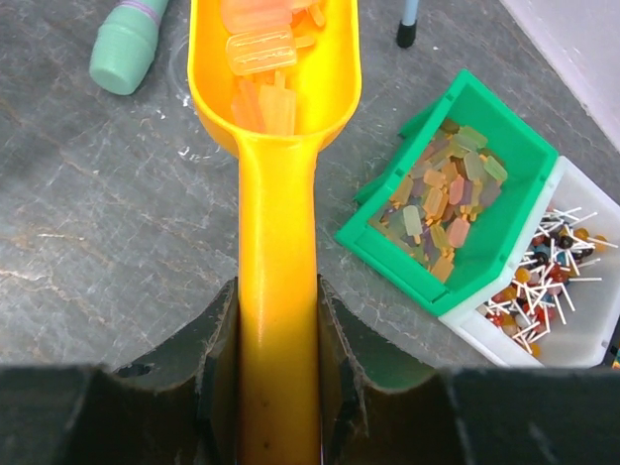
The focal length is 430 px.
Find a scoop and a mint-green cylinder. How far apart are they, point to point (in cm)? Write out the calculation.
Scoop: pixel (278, 292), depth ≈ 11.9 cm
Mint-green cylinder: pixel (127, 35), depth ≈ 33.2 cm
Difference in the image plane ≈ 21.2 cm
Depth difference = 33.2 - 11.9 = 21.3 cm
Distance = √(difference in the image plane² + depth difference²) = √(21.2² + 21.3²) = 30.1 cm
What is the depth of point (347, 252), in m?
0.398
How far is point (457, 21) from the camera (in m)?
0.483
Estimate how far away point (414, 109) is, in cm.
44.7
